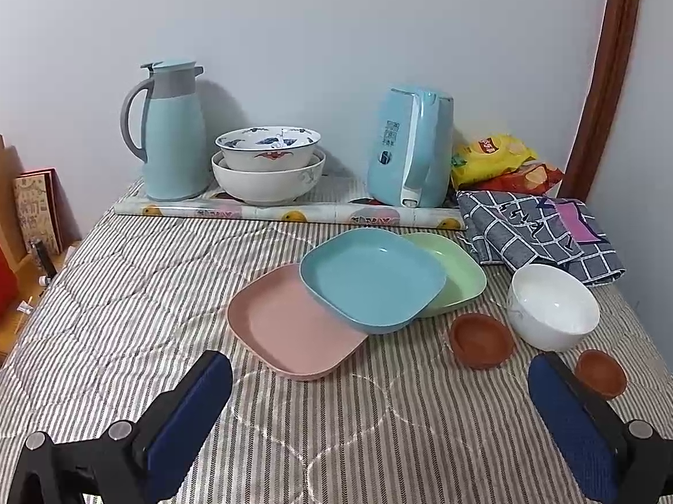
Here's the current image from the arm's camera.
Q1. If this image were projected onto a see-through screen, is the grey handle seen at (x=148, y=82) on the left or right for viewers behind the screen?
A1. right

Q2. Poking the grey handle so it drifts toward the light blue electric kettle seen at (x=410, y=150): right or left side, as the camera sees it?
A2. left

